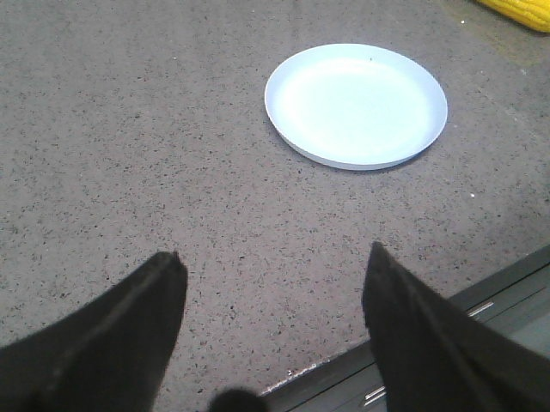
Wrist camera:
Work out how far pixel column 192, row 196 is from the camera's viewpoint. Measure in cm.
37.5 cm
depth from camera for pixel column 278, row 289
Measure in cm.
32.2 cm
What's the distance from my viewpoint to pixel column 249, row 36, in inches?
20.8 in
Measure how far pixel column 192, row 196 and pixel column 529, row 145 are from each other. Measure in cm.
32.8 cm
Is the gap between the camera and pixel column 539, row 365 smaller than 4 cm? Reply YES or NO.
NO
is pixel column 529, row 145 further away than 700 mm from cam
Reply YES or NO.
NO
